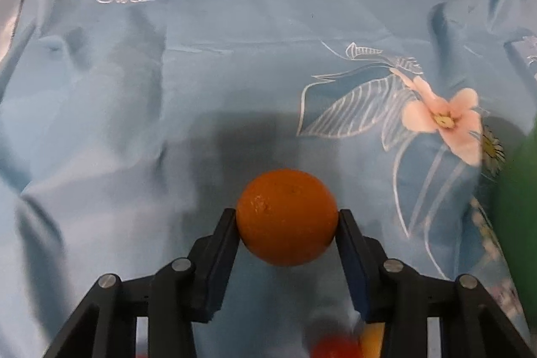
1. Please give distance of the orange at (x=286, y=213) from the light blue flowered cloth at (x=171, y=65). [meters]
0.16 meters
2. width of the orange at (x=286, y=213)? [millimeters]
43 millimeters
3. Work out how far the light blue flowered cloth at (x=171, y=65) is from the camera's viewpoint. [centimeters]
19 centimeters
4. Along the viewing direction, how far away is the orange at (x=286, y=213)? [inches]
4 inches
